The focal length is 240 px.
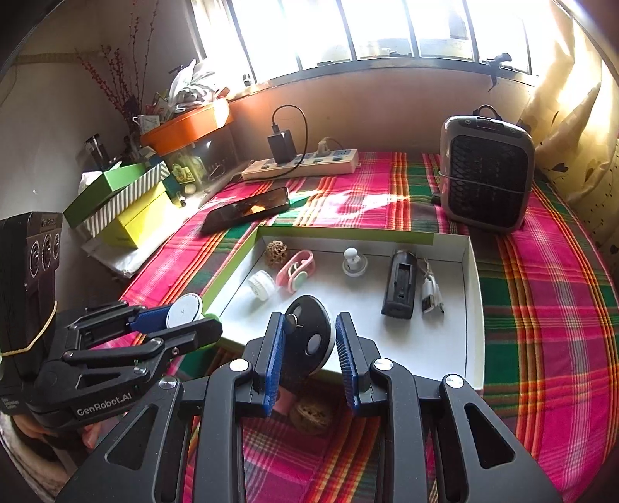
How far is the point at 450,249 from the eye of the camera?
20.6 centimetres

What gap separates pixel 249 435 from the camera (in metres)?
0.144

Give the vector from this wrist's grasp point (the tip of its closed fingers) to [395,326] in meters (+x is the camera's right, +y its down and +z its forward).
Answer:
(0.073, 0.020, 0.056)

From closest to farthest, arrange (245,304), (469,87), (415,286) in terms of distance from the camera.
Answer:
(415,286) < (245,304) < (469,87)

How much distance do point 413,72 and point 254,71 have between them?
1.352 feet

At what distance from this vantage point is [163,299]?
288 mm

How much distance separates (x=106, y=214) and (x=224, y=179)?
334mm

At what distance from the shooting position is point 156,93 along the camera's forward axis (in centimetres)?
41.1

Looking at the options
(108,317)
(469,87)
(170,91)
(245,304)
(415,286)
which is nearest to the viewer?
(108,317)

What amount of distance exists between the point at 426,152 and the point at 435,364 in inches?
18.17

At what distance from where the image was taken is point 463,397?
2.18 inches

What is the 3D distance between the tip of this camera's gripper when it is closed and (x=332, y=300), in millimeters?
96

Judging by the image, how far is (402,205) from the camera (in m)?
0.307

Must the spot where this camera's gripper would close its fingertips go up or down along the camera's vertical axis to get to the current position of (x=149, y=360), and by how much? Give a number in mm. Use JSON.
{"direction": "down", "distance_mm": 18}

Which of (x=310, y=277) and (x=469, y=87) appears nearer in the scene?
(x=310, y=277)

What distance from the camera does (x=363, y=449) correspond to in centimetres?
12.2

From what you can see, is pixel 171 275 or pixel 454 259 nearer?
pixel 454 259

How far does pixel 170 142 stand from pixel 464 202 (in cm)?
63.1

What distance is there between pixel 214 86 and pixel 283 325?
2.081 feet

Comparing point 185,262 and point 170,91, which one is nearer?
point 185,262

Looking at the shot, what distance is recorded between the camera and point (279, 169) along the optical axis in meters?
0.469

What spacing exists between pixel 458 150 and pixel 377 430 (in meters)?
0.270

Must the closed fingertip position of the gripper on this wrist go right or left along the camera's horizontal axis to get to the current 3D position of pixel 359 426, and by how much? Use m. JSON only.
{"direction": "right", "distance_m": 0.036}

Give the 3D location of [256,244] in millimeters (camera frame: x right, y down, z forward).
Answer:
(-62, -18, 288)

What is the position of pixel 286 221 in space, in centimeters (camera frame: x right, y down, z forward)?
(-3.0, -5.6, 34.5)

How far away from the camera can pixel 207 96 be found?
45.3 centimetres

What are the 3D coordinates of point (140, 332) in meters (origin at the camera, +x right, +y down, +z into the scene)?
(-0.124, 0.054, 0.139)
